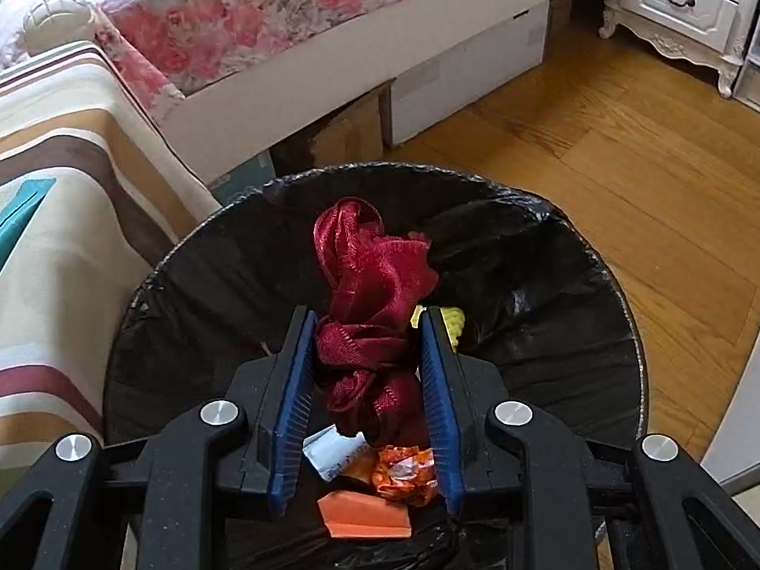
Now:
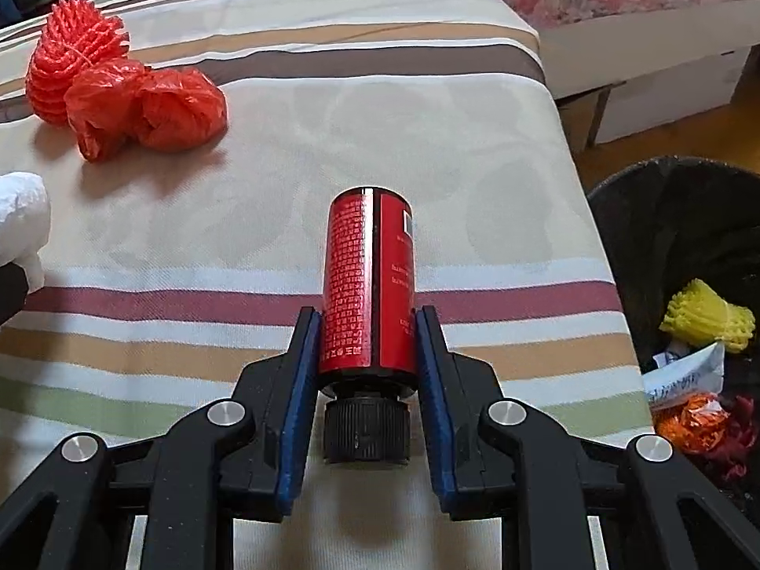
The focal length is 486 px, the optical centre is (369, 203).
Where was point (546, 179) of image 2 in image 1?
[19, 274]
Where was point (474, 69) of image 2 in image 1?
[17, 174]
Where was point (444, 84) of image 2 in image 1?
out of view
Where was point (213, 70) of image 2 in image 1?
out of view
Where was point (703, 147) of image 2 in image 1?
[515, 116]
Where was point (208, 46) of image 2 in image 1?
out of view
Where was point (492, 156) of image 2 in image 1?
out of view
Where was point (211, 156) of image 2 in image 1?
out of view
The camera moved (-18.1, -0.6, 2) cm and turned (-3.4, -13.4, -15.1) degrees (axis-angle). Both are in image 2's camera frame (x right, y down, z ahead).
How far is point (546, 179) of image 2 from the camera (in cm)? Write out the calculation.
Same point in image 1: (19, 274)
Lens distortion: too large to triangulate
Depth ≈ 18.2 cm
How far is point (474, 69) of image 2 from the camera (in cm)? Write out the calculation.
Same point in image 1: (17, 174)
Lens distortion: too large to triangulate
Depth ≈ 23.3 cm
